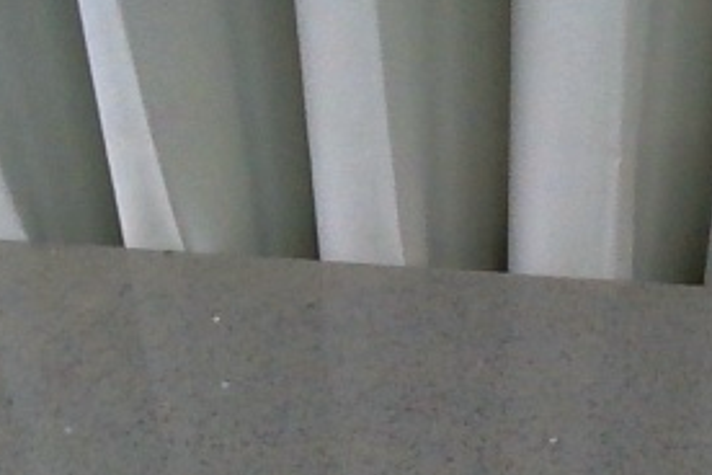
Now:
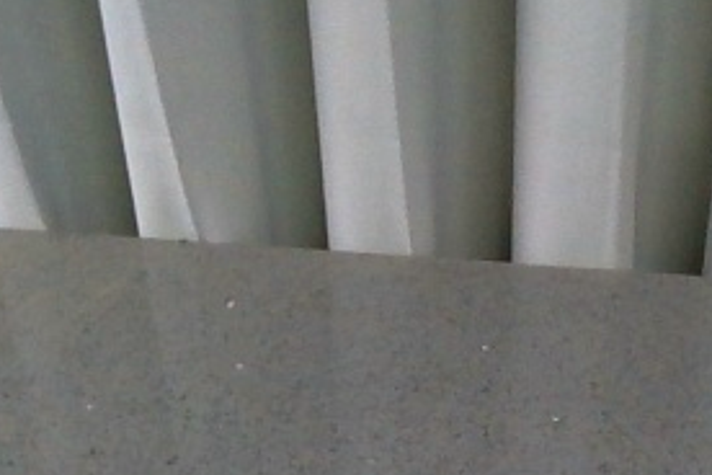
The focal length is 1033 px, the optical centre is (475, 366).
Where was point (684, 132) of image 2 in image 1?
[686, 138]
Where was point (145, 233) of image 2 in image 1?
[130, 243]
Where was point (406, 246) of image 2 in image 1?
[398, 254]
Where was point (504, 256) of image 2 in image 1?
[500, 264]
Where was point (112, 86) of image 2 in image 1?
[94, 92]
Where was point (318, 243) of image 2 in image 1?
[308, 251]
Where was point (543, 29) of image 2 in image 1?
[538, 33]
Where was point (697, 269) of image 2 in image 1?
[699, 277]
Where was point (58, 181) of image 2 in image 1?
[40, 191]
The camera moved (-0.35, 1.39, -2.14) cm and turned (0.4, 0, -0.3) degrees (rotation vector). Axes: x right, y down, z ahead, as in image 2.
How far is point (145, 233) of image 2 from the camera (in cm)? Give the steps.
Same point in image 1: (130, 243)
Lens distortion: small
With the camera's turn undone = (130, 243) rotated by (-0.4, 0, 0.3) degrees = (131, 249)
Disparity in y = 249 - 233 = 16 px
Pixels from centre = 249 - 366 = -117 px
Depth = (focal length * move down - pixels from centre * move ahead) / disparity = (1033 * 1.39 - (-117) * (-2.14)) / 16 = (1435.87 - 250.38) / 16 = 1185.49 / 16 = 74.1 cm
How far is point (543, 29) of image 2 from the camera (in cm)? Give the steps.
Same point in image 1: (538, 33)
Lens distortion: small
With the camera's turn undone = (538, 33) rotated by (-0.4, 0, 0.3) degrees = (540, 41)
Disparity in y = 41 - 29 = 12 px
Pixels from centre = 41 - 366 = -325 px
Depth = (focal length * move down - pixels from centre * move ahead) / disparity = (1033 * 1.39 - (-325) * (-2.14)) / 12 = (1435.87 - 695.5) / 12 = 740.37 / 12 = 61.7 cm
